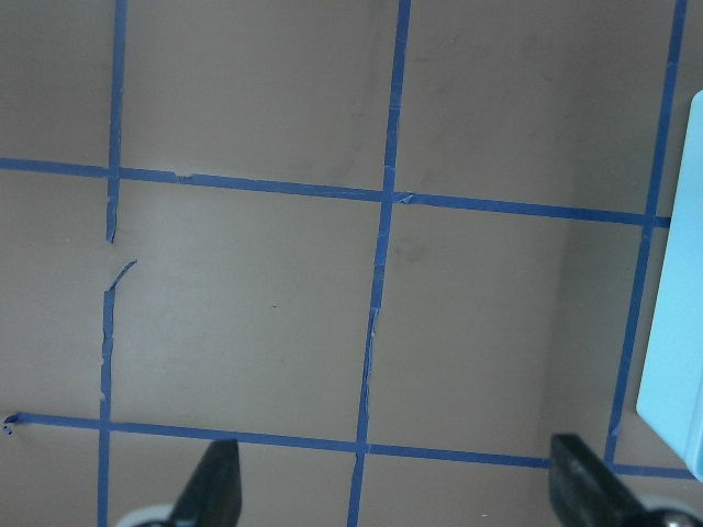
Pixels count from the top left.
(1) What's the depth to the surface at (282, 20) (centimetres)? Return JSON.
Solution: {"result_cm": 43.7}
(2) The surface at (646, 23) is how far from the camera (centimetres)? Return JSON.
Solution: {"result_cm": 43.6}
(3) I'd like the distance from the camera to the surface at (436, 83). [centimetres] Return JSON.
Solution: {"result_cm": 44.4}
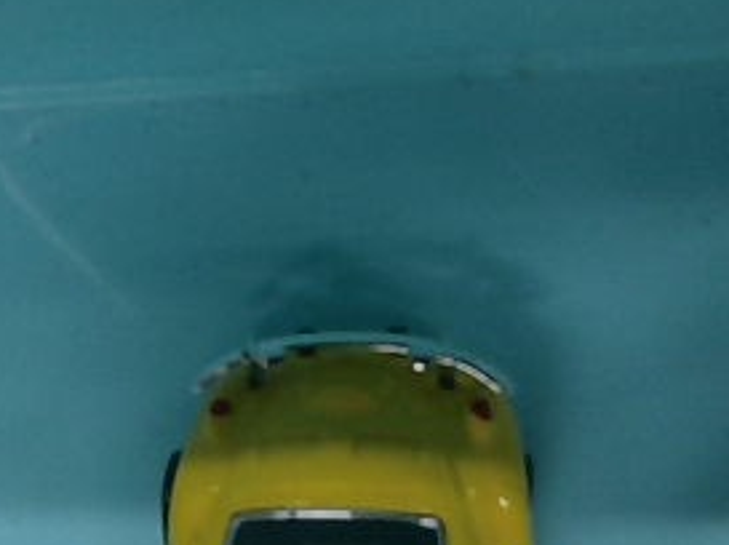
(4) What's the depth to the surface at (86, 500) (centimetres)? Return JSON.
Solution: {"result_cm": 17.7}
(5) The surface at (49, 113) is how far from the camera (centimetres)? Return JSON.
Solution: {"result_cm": 17.2}
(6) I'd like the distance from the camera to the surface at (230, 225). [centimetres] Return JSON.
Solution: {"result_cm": 17.1}
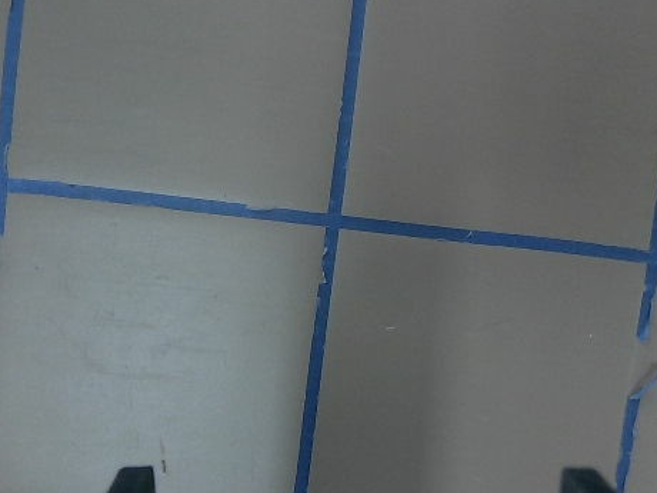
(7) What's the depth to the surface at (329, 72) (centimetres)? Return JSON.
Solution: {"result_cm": 47.7}
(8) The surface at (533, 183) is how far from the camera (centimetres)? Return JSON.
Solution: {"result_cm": 49.3}
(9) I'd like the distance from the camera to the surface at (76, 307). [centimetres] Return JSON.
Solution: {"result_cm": 47.5}
